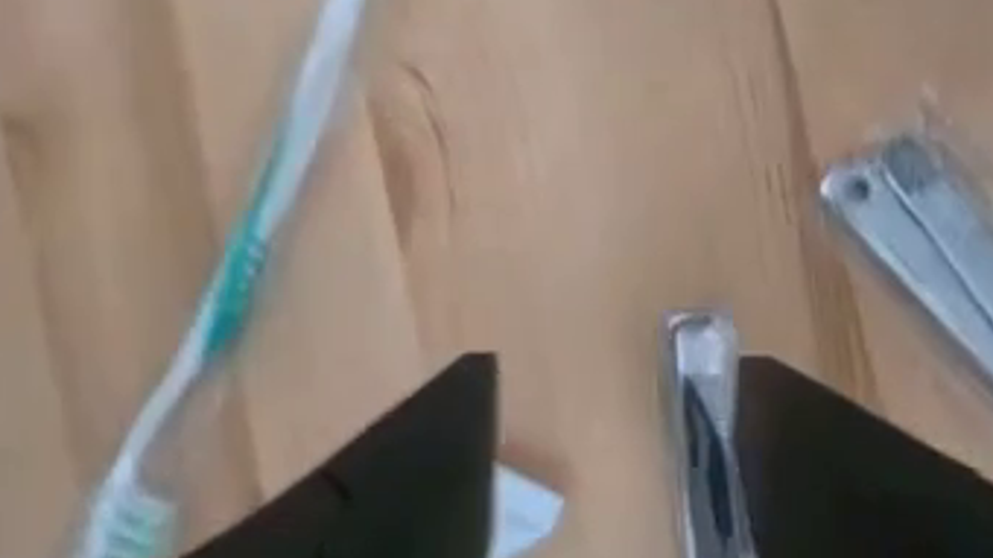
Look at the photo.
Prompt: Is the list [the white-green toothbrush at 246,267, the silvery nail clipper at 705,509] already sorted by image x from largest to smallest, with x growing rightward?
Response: no

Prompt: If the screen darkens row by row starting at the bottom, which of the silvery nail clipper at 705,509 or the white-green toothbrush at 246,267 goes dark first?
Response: the silvery nail clipper

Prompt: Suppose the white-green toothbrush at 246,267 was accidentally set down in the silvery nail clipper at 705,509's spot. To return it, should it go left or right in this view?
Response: left

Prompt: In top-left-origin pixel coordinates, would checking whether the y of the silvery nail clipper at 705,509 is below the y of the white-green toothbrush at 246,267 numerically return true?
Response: no

